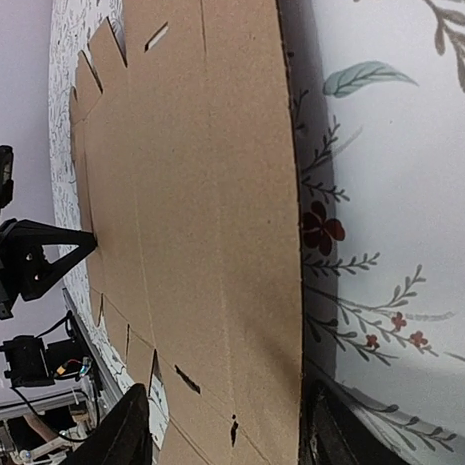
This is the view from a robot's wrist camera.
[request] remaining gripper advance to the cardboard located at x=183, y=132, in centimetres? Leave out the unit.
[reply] 7.2
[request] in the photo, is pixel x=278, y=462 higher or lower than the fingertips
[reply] lower
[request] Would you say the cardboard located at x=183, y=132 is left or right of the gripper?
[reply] left
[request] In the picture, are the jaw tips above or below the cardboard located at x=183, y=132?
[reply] below
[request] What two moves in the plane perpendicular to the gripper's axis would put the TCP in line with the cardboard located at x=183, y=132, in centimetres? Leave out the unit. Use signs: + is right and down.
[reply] (-1.7, -6.4)
